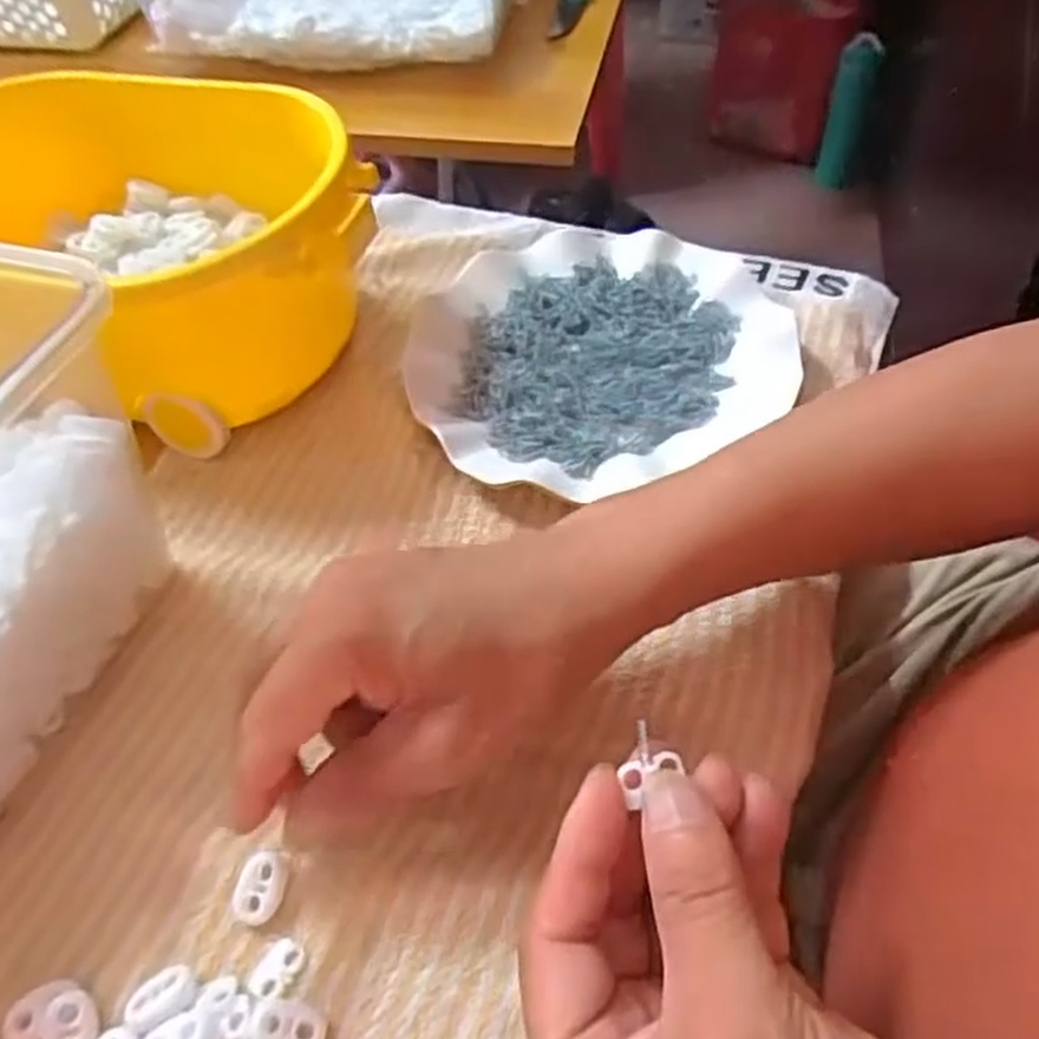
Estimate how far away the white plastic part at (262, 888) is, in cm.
29.4
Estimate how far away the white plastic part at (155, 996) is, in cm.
27.7
